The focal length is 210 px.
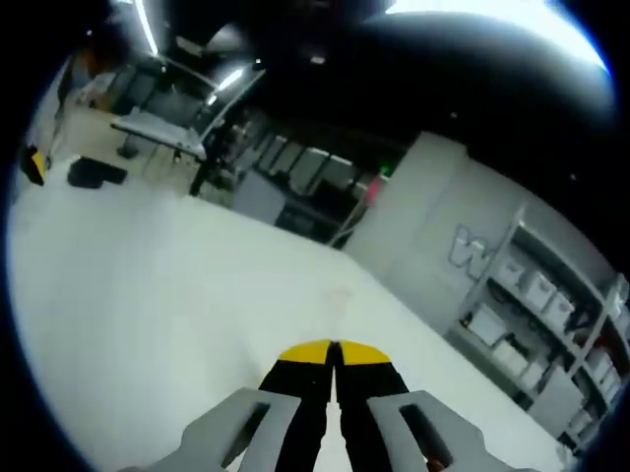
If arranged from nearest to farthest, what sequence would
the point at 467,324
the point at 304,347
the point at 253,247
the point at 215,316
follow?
the point at 304,347, the point at 215,316, the point at 253,247, the point at 467,324

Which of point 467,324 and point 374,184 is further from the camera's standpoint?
point 374,184

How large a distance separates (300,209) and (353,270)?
4.997ft

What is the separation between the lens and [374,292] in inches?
29.90

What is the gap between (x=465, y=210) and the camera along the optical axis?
2221mm

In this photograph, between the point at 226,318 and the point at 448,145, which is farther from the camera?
the point at 448,145

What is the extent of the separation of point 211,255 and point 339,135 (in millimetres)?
3979

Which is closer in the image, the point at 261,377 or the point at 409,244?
the point at 261,377

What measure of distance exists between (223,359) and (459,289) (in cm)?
255.9

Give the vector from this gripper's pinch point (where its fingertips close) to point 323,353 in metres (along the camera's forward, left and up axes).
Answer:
(-0.039, 0.014, 0.004)

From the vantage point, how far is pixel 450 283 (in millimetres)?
2164

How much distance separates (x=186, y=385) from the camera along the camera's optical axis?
0.12 m

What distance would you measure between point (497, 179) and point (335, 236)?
242.7 centimetres

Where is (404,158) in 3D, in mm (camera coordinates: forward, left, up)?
(2600, -1050, 1198)

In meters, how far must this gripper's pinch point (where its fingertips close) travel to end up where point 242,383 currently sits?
0.13

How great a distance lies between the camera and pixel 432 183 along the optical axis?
2360 mm

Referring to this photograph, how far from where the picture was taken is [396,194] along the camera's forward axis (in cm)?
257.8

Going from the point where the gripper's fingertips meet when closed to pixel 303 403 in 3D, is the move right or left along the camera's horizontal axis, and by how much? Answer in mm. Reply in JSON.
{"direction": "left", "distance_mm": 19}

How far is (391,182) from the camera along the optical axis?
2.63 metres

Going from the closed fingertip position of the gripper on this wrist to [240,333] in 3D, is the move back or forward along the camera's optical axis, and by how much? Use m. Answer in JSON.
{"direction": "forward", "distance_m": 0.095}

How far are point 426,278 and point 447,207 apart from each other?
3.108 ft

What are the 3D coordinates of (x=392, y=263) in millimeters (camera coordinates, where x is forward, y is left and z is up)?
(2532, -798, -228)

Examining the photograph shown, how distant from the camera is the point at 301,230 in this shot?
2.40 meters

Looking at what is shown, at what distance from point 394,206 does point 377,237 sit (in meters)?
0.47

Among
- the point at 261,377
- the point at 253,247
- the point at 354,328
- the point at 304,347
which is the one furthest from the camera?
the point at 253,247

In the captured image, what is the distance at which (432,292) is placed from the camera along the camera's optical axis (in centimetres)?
224.1

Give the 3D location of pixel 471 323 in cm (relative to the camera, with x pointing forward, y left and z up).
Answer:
(162.5, -141.9, -78.0)
